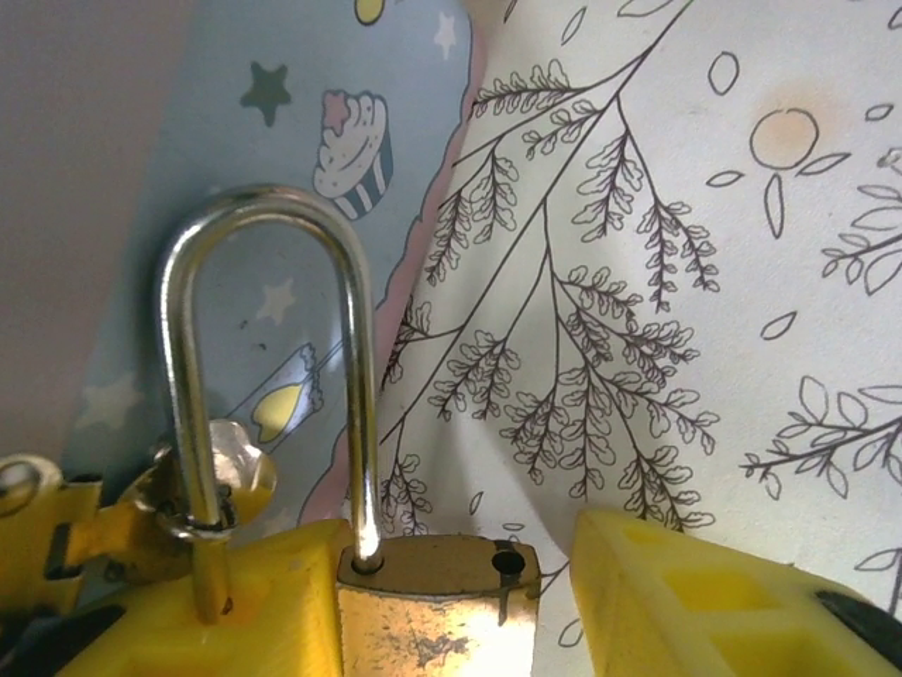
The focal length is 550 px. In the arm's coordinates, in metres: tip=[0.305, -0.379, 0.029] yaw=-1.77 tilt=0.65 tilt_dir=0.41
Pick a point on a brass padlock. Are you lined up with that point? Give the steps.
Brass padlock: at (423, 610)
Going straight down, the gripper lands at: (466, 540)
Error right in the picture ≈ 0.001 m
Error up in the picture ≈ -0.005 m
Picture right, in the arm's axes = (cos(yaw), sin(yaw)) = (cos(-1.77), sin(-1.77)) = (-0.198, -0.980)
Picture up, in the arm's axes = (-sin(yaw), cos(yaw)) = (0.980, -0.198)
Move = error right × picture right + error up × picture up = 0.001 × (-0.198, -0.980) + (-0.005) × (0.980, -0.198) = (-0.005, 0.000) m
New position = tip + move = (0.305, -0.379) + (-0.005, 0.000) = (0.300, -0.379) m
Length of the move = √((-0.005)² + 0.000²) = 0.005 m
Lined up (within 0.02 m)? 0.005 < 0.02, so yes
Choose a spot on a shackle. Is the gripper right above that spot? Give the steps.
Shackle: at (261, 212)
Going straight down, the gripper lands at: (466, 540)
Error right in the picture ≈ -0.007 m
Error up in the picture ≈ 0.046 m
Picture right, in the arm's axes = (cos(yaw), sin(yaw)) = (cos(-1.77), sin(-1.77)) = (-0.198, -0.980)
Picture up, in the arm's axes = (-sin(yaw), cos(yaw)) = (0.980, -0.198)
Move = error right × picture right + error up × picture up = -0.007 × (-0.198, -0.980) + 0.046 × (0.980, -0.198) = (0.046, -0.002) m
New position = tip + move = (0.305, -0.379) + (0.046, -0.002) = (0.351, -0.381) m
Length of the move = √(0.046² + (-0.002)²) = 0.046 m
Lined up (within 0.02 m)? 0.046 ≥ 0.02, so no
